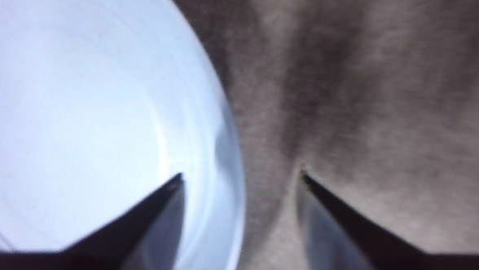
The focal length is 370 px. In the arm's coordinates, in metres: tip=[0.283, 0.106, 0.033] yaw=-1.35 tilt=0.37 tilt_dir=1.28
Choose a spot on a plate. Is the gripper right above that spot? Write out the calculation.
Plate: at (101, 102)
Going straight down, the gripper lands at: (263, 174)
Error right in the picture: about -0.074 m
Error up in the picture: about 0.025 m
Picture right, in the arm's axes = (cos(yaw), sin(yaw)) = (cos(-1.35), sin(-1.35)) = (0.219, -0.976)
Picture up, in the arm's axes = (-sin(yaw), cos(yaw)) = (0.976, 0.219)
Move = error right * picture right + error up * picture up = -0.074 * (0.219, -0.976) + 0.025 * (0.976, 0.219) = (0.008, 0.078) m
Goal = tip + move = (0.283, 0.106) + (0.008, 0.078) = (0.291, 0.184) m
Length of the move = sqrt(0.008^2 + 0.078^2) = 0.078 m
Lined up (within 0.02 m)? 0.078 >= 0.02, so no
